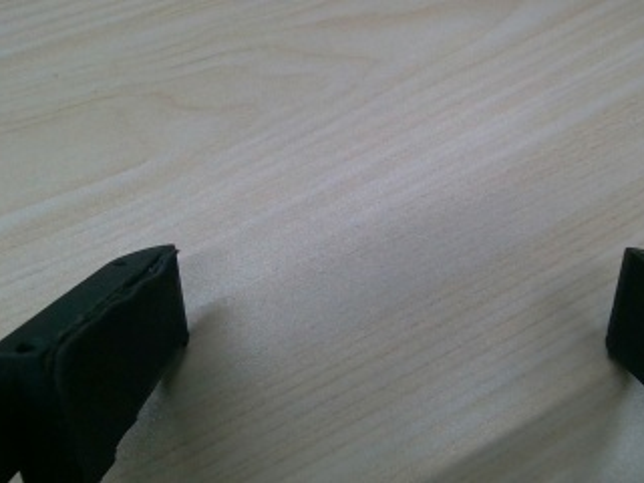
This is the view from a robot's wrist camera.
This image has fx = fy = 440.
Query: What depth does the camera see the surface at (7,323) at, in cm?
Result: 10.5
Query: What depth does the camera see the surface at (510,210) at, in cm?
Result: 10.8
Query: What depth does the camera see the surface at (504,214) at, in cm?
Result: 10.8
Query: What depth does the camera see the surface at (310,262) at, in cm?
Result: 10.6
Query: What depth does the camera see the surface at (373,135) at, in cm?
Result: 12.1
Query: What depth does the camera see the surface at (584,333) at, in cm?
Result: 9.3
